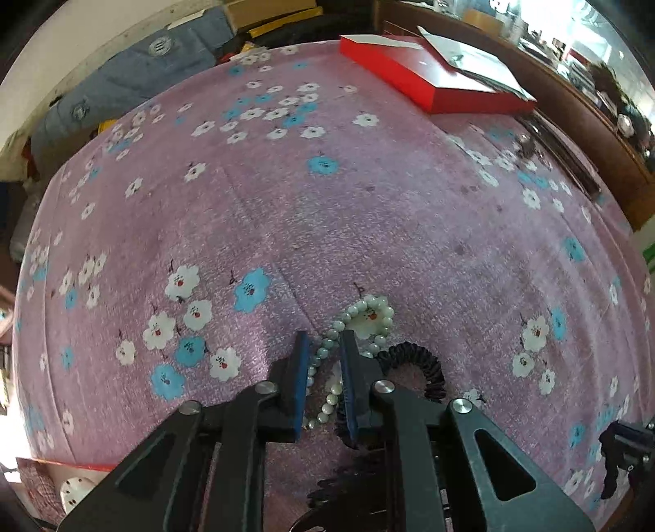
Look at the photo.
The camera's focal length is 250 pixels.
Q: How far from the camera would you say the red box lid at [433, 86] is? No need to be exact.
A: Around 7 in.
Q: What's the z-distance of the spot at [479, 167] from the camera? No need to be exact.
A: Around 7 in.
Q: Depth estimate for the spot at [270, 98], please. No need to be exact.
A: Around 9 in.
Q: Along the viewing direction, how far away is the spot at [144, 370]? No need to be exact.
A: Around 5 in.
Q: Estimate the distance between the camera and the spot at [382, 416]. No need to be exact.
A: Around 3 in.
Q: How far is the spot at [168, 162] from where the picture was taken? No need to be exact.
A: Around 8 in.
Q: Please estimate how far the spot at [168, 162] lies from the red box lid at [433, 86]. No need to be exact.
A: Around 11 in.
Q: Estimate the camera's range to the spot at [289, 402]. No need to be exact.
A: Around 3 in.
